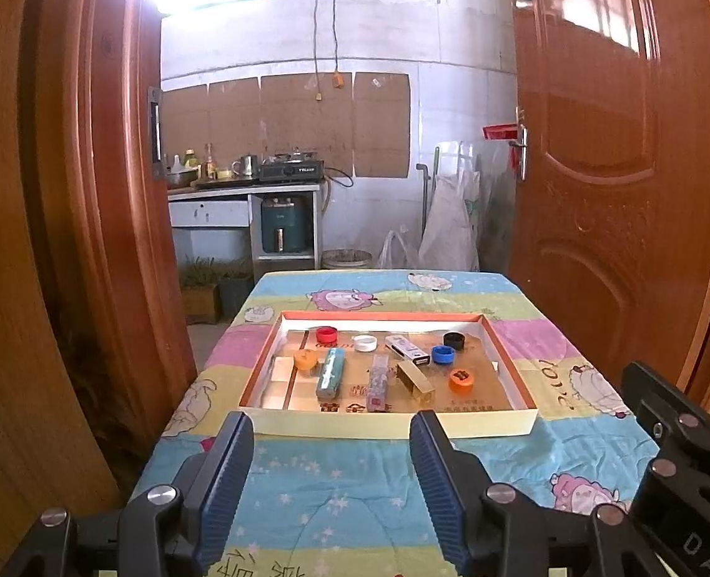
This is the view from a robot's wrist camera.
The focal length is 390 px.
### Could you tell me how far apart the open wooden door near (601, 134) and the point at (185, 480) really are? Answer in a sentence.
Taking depth into account, the open wooden door near (601, 134) and the point at (185, 480) are 0.988 meters apart.

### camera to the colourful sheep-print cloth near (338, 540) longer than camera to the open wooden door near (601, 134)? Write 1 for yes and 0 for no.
0

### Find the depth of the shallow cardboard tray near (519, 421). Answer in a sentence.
Relative to the camera, the shallow cardboard tray near (519, 421) sits at a depth of 0.343 meters.

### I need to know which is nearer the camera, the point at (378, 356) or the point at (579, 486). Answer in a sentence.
Of the point at (378, 356) and the point at (579, 486), the lower depth value goes to the point at (579, 486).

